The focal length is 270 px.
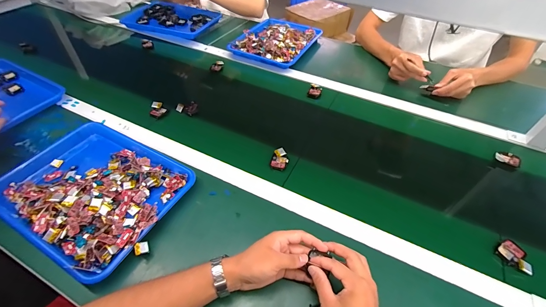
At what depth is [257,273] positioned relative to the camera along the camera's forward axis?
14.53 inches

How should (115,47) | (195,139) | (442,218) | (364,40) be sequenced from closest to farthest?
(442,218) → (195,139) → (364,40) → (115,47)

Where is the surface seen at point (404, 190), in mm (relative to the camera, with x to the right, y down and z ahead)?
(540, 150, 1091)

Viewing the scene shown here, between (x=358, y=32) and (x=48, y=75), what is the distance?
3.945ft

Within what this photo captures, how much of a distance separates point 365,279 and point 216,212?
28.2 centimetres

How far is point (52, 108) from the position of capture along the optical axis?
2.252 feet

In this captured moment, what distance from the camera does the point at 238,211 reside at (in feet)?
1.675

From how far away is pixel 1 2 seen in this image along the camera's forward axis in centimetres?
140.9

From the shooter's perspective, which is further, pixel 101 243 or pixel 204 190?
pixel 204 190

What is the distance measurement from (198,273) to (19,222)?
356 mm

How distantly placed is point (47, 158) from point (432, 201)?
1.197 metres

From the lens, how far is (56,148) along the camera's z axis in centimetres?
57.5

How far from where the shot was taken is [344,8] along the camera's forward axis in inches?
88.97

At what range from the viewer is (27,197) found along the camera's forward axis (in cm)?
50.0

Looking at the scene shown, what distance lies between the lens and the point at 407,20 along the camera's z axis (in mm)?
954

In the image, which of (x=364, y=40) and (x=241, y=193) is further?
(x=364, y=40)

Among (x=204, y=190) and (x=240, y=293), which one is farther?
(x=204, y=190)

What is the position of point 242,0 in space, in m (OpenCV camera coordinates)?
(-0.119, -0.599, 1.044)

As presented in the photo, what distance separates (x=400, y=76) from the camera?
0.778m

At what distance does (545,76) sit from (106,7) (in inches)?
100.85

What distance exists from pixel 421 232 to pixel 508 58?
2.193ft

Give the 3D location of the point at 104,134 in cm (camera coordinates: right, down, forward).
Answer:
(-40.3, -4.6, 63.8)

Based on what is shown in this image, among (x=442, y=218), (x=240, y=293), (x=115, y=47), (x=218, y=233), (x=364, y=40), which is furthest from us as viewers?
(x=115, y=47)
